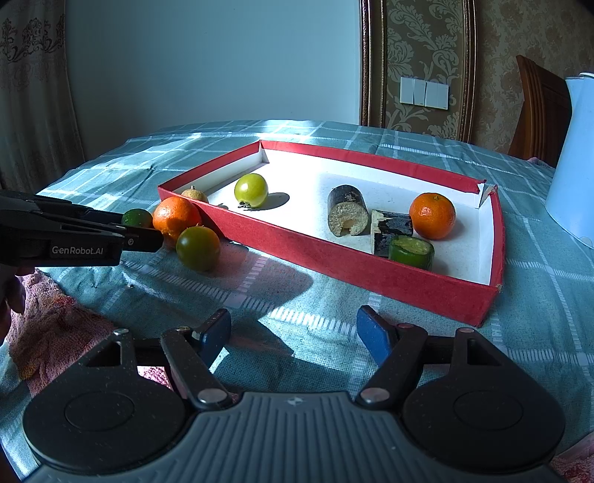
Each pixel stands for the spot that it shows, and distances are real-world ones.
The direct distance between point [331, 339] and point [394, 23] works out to 916 millimeters.
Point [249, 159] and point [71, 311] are 302 millimeters apart.
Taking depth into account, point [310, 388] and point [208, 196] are 250 millimeters apart.
